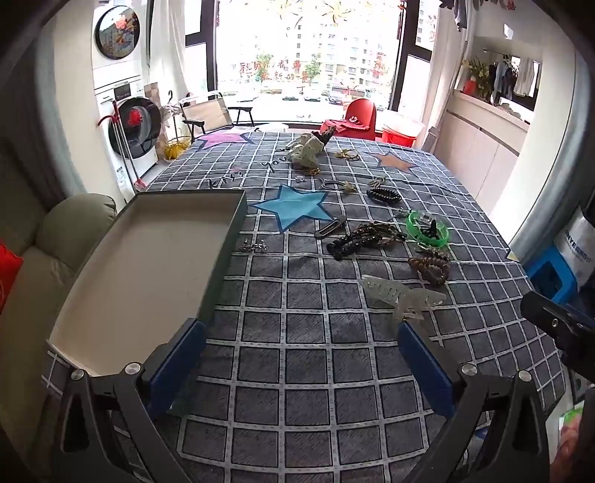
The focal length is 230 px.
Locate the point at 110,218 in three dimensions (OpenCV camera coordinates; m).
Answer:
(-0.511, -0.096, 0.458)

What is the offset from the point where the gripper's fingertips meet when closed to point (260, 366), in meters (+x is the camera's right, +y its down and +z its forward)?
(-0.035, 0.066, 0.056)

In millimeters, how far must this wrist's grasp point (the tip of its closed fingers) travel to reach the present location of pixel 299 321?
96

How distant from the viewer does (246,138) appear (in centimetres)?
58.9

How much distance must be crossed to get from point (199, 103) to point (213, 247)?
1.70m

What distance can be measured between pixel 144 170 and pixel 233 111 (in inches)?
35.64

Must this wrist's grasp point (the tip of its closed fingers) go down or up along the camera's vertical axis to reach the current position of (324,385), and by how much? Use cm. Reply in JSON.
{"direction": "down", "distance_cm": 8.1}

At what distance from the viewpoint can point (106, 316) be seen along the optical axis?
195 millimetres

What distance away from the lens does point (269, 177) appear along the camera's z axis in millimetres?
415

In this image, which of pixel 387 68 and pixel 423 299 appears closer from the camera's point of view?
pixel 423 299

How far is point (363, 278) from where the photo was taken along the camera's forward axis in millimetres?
238

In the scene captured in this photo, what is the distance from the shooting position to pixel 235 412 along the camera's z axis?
15.5 centimetres

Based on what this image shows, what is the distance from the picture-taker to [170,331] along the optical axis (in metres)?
0.20

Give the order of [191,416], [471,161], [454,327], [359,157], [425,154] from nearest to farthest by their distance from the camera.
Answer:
1. [191,416]
2. [454,327]
3. [359,157]
4. [425,154]
5. [471,161]

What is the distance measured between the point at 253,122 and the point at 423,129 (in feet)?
4.97

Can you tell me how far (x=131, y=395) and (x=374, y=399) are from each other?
0.19 metres

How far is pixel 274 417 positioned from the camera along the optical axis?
0.15 meters

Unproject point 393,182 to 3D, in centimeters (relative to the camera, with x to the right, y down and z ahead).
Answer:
(19.4, -14.9, 43.3)

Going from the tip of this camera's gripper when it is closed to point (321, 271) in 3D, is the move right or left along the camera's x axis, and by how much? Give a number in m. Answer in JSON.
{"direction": "right", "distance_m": 0.025}

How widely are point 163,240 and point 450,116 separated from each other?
231.5 centimetres

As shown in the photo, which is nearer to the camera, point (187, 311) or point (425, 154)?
point (187, 311)

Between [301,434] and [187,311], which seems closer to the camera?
[301,434]

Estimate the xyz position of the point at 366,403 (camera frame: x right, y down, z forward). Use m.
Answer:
(0.059, 0.131, 0.165)

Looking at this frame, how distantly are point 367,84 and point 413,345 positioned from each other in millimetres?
2355

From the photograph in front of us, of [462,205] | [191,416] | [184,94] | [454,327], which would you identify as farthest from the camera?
[184,94]

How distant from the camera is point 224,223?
31.0 centimetres

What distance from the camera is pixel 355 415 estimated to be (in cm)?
15.7
